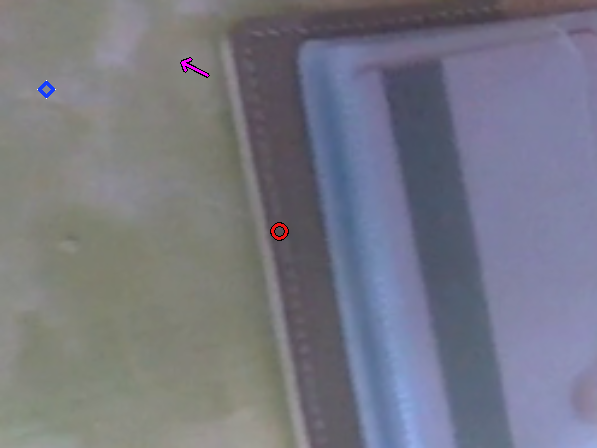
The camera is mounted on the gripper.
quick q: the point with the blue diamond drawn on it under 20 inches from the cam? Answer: Yes
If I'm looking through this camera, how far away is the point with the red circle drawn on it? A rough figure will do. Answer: 7 inches
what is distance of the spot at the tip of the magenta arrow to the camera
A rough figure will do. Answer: 7 inches
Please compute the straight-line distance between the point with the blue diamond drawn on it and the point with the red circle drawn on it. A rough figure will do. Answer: 2 inches
